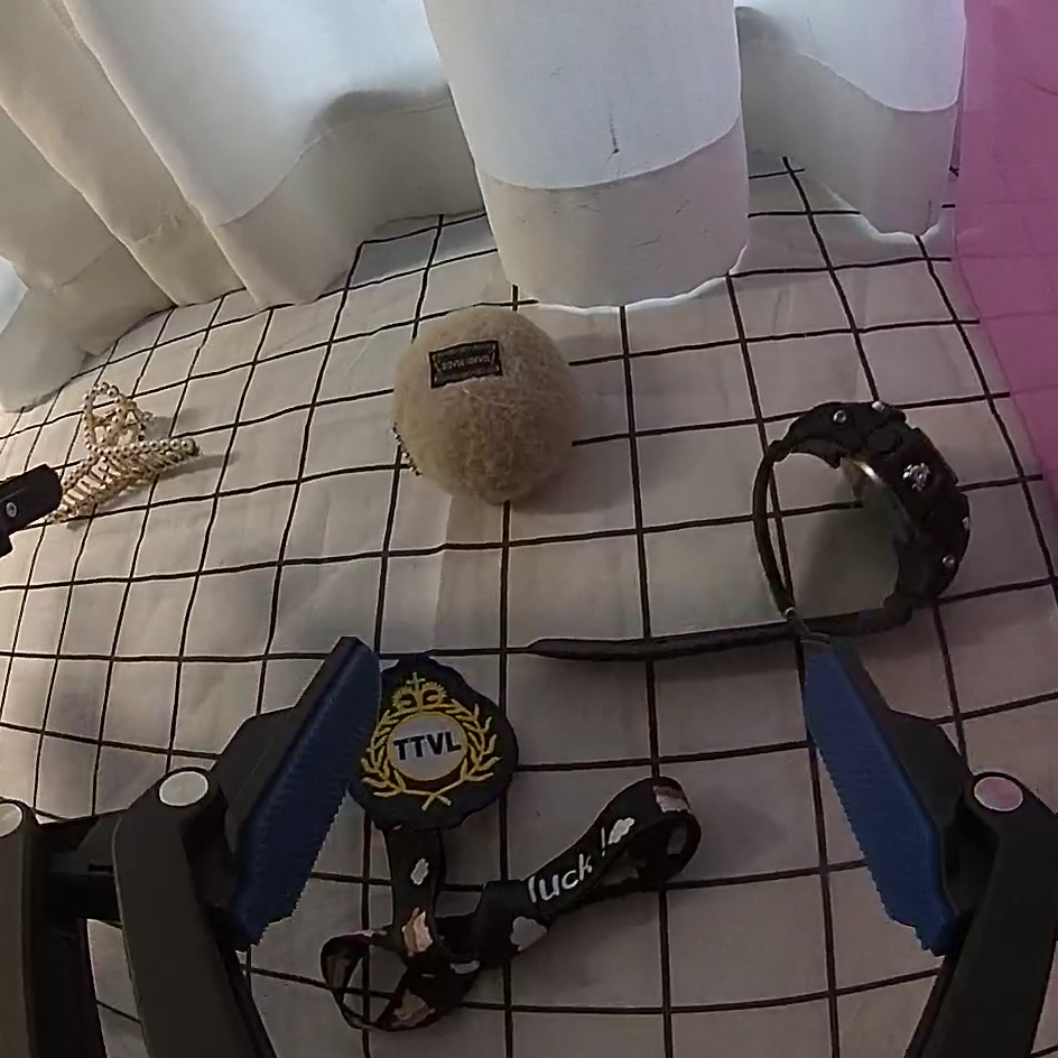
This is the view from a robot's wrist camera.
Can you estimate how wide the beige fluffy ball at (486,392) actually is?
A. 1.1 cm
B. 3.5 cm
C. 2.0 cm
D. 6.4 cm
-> D
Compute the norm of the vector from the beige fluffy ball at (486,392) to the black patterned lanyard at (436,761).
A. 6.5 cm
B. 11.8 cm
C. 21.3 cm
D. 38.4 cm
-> B
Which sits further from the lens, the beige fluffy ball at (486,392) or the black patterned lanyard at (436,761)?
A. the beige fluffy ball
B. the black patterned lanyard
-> A
